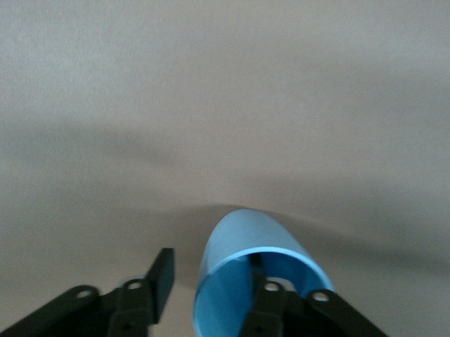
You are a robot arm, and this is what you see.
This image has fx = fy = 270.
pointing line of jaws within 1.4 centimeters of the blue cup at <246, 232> no
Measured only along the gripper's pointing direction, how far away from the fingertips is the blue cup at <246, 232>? about 7 millimeters
